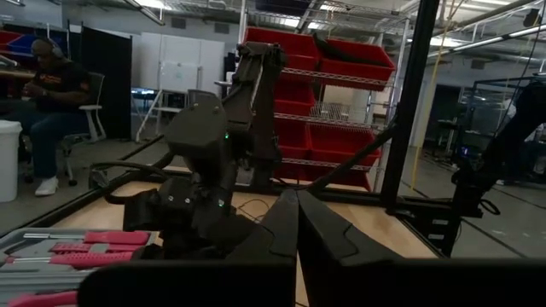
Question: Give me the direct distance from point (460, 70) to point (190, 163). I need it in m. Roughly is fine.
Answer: approximately 5.7 m

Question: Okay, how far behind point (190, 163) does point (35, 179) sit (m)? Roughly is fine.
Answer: approximately 2.1 m

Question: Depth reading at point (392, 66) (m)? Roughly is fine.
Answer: approximately 1.9 m

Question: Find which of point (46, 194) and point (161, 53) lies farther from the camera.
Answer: point (161, 53)

